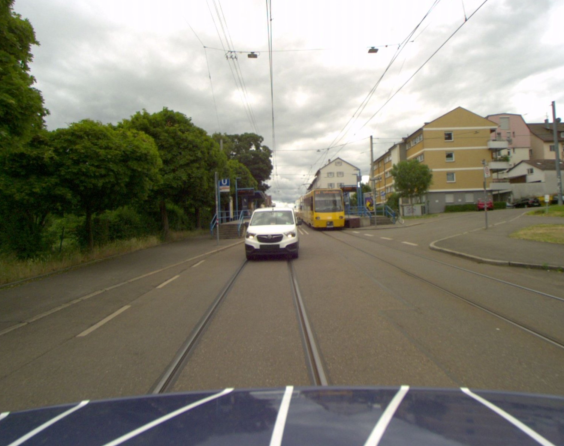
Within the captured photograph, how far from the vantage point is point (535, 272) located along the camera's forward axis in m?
8.36

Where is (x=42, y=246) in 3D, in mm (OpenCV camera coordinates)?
(-7028, 672, 10244)

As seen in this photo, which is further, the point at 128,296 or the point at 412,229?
the point at 412,229

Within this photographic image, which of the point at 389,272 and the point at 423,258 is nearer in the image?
the point at 389,272

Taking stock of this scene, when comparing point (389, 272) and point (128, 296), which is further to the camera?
point (389, 272)

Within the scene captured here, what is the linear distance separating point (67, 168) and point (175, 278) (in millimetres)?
4155

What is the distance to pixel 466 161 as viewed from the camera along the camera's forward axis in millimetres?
44526

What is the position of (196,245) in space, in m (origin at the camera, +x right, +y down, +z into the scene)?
(-4.52, 1.16, 18.39)

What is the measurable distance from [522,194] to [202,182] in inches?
2118

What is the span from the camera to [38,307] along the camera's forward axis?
691 cm

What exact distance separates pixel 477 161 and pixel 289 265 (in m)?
43.2

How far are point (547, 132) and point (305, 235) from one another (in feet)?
221

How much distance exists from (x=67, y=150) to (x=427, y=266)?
35.4ft

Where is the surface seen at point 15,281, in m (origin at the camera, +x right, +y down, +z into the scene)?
(-6.73, 1.46, 8.84)

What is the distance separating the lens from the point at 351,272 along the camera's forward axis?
9.64 metres

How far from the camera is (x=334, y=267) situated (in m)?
10.5

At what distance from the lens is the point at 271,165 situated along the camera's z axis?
60.0 m

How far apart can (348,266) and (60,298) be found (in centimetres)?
754

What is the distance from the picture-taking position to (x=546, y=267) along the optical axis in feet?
29.3

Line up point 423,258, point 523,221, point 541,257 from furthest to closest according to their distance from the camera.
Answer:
point 523,221
point 423,258
point 541,257

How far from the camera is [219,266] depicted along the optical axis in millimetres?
11423

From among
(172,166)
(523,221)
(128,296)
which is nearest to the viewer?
(128,296)

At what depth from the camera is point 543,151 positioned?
208 feet
